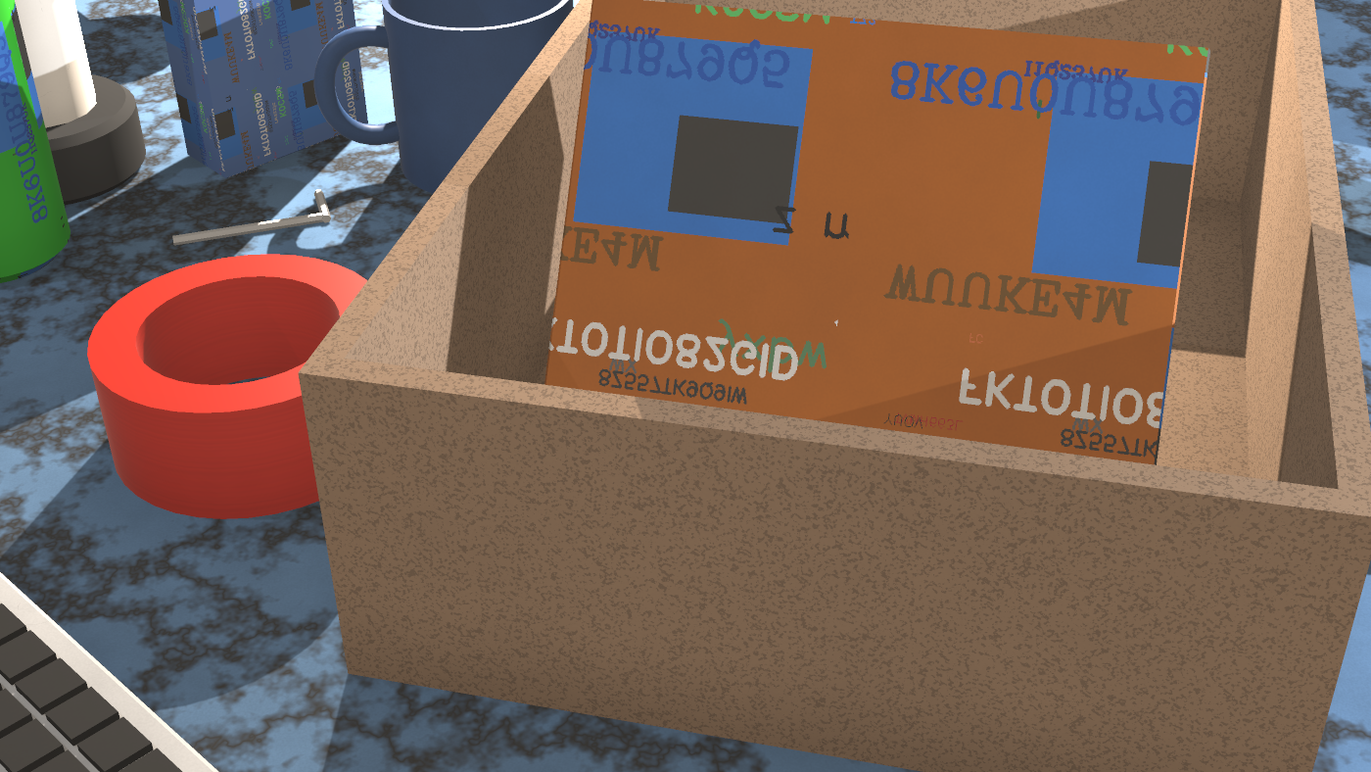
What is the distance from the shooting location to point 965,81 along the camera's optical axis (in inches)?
22.21

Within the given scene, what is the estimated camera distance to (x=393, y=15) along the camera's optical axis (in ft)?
2.656

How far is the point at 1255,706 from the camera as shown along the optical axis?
492 millimetres

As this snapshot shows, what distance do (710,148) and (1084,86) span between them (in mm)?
122

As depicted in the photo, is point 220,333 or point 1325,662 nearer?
point 1325,662

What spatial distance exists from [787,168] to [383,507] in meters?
0.172

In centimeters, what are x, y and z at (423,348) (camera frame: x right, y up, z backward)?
(-8.7, 1.2, -57.8)

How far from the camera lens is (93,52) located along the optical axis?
0.993m

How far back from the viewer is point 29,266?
2.567 ft

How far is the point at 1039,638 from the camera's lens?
497 mm

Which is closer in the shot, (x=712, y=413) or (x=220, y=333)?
(x=712, y=413)

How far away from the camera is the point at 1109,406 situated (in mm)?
554

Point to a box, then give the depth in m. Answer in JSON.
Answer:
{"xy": [879, 223], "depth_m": 0.569}

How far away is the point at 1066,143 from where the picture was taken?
55.7cm

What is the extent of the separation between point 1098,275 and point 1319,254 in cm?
7.2

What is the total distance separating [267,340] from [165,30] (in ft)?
0.724

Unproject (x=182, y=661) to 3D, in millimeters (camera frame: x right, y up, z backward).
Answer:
(-168, -92, -582)

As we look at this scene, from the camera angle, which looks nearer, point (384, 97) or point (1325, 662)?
point (1325, 662)

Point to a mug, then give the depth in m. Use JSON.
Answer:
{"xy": [441, 73], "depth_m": 0.808}
